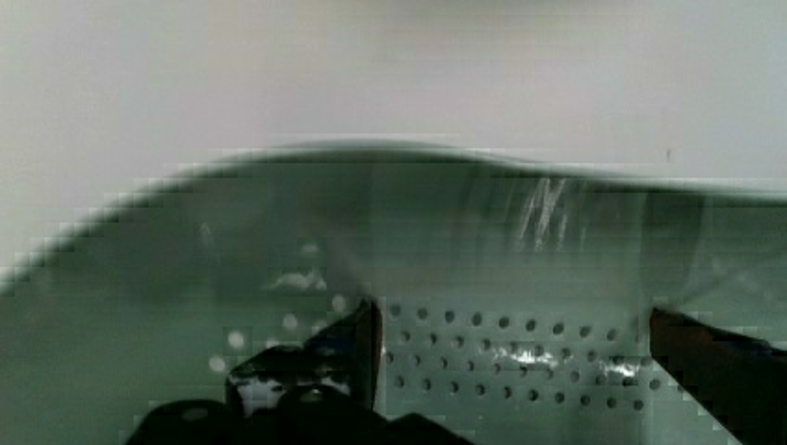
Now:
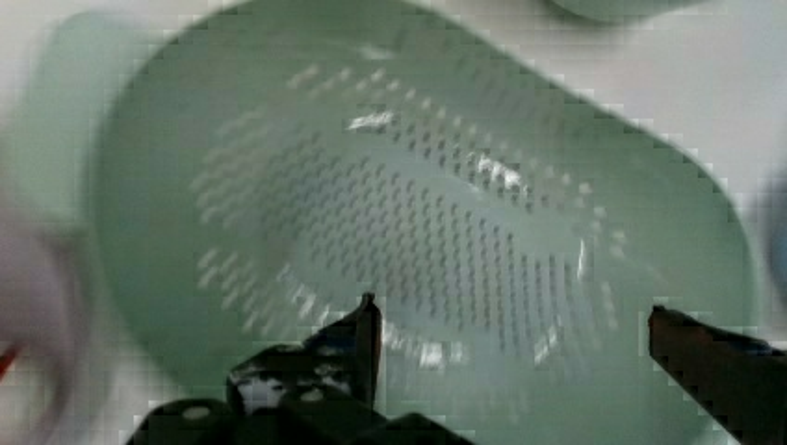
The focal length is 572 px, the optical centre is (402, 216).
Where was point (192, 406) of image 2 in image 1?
on the gripper
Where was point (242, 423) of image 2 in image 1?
on the gripper
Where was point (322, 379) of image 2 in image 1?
on the gripper
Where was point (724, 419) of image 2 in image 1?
on the gripper
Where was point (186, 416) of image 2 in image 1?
on the gripper
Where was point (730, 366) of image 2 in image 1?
on the gripper
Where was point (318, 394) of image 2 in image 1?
on the gripper
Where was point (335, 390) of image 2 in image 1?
on the gripper
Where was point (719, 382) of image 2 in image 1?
on the gripper
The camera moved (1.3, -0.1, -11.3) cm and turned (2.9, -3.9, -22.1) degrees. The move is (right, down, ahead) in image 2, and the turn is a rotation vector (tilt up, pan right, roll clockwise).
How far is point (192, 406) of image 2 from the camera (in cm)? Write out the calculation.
Match in image 1: it moves with the camera, so can't triangulate
Estimated depth ≈ 9.9 cm
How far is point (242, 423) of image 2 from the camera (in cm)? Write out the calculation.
Match in image 1: it moves with the camera, so can't triangulate
Estimated depth ≈ 9.7 cm
